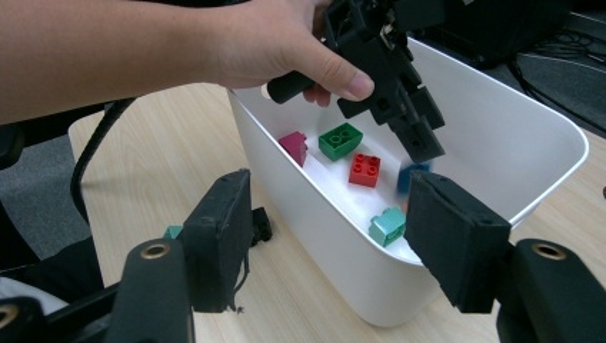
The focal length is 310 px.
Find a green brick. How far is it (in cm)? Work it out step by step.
Pixel: (339, 140)
Opposite edges: (321, 151), (361, 131)
Size in the image = sqrt((361 - 321)^2 + (151 - 131)^2) = 45 px
True size ≈ 5.6 cm
Distance from the camera = focal length * true size / size in the image = 310 * 5.6 / 45 = 38.6 cm
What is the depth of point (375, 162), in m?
0.360
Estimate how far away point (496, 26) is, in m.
1.478
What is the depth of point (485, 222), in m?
0.068
